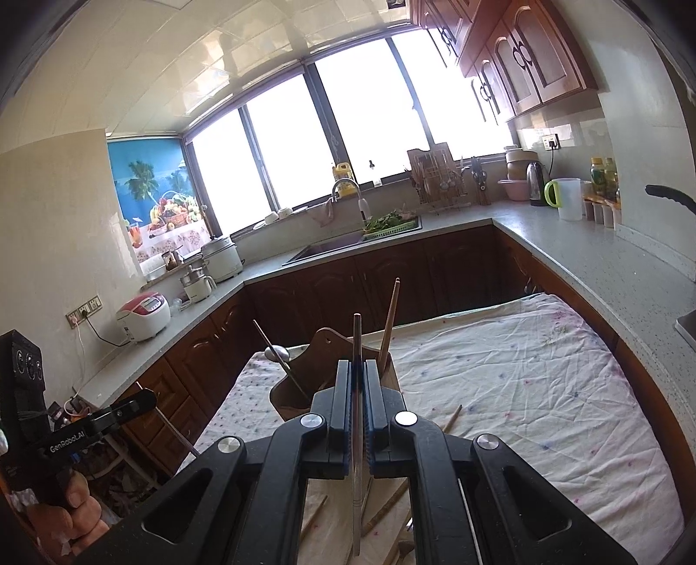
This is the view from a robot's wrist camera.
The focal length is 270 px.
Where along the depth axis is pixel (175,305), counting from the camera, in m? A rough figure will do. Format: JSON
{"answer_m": 1.46}
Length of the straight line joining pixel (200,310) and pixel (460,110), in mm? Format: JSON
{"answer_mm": 2098}
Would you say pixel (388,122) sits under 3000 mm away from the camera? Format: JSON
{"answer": true}
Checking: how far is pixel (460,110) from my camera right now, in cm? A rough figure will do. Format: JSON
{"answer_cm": 144}
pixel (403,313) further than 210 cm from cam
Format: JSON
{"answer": false}
